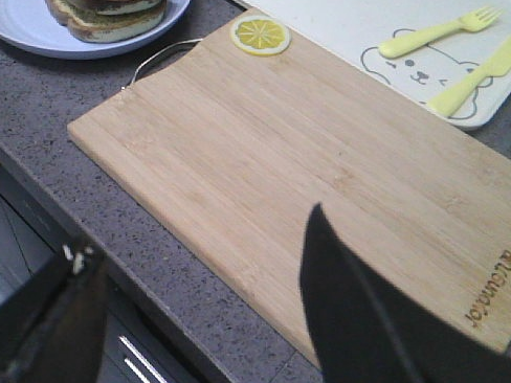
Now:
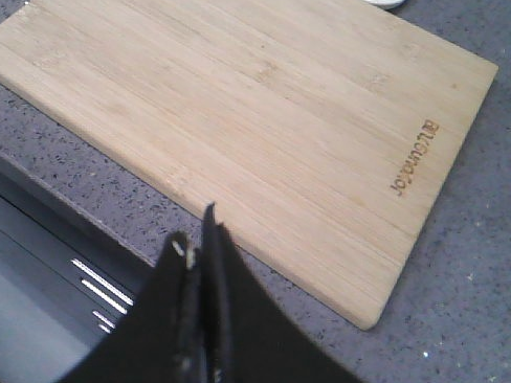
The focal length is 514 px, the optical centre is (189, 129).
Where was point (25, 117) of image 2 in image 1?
[109, 194]
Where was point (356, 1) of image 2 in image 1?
[435, 119]
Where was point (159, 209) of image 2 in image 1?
[226, 304]
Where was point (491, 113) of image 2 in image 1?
out of view
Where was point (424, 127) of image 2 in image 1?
[502, 257]
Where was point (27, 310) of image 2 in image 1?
hidden
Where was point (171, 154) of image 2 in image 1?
[243, 249]
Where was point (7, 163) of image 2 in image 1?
[88, 236]
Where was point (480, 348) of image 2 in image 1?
out of view
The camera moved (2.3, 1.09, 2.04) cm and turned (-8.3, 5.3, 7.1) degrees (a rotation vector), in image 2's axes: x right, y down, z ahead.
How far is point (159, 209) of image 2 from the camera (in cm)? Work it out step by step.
Match in image 1: (226, 304)
Lens distortion: small
Corrected for the turn = (226, 304) rotated by (8.3, -5.3, -7.1) degrees = (194, 221)
Disparity in x = 194 − 159 = 35 px
Pixels from centre = 194 − 189 = 5 px
Depth = (focal length × move right − pixels from centre × move ahead) / disparity = (514 × 2.3 − 5 × 2.04) / 35 = (1182.2 − 10.2) / 35 = 1172 / 35 = 33.5 cm
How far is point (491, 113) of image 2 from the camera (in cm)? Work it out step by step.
Match in image 1: out of view, so can't triangulate
Depth ≈ 40.0 cm
